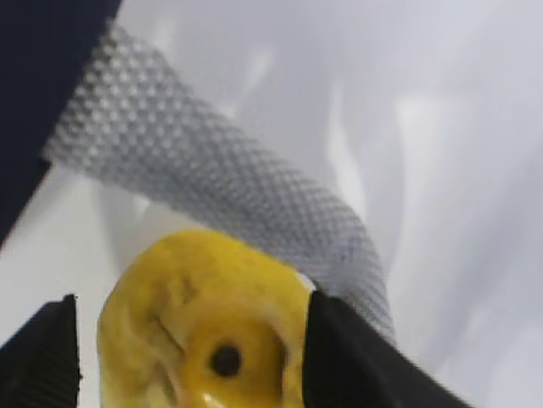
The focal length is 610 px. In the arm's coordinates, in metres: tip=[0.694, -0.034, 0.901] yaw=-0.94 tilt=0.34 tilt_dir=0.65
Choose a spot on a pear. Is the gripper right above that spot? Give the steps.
Pear: at (206, 387)
Where the gripper would land: (188, 336)
Gap right in the picture ≈ 0.004 m
Gap up in the picture ≈ -0.009 m
Picture right, in the arm's axes = (cos(yaw), sin(yaw)) = (cos(-0.94), sin(-0.94)) = (0.590, -0.808)
Picture up, in the arm's axes = (-sin(yaw), cos(yaw)) = (0.808, 0.590)
Move = gap right × picture right + gap up × picture up = 0.004 × (0.590, -0.808) + (-0.009) × (0.808, 0.590) = (-0.005, -0.009) m
New position = tip + move = (0.694, -0.034) + (-0.005, -0.009) = (0.689, -0.043) m
Distance to move = √((-0.005)² + (-0.009)²) = 0.010 m
Lined up (within 0.02 m)? 0.010 < 0.02, so yes
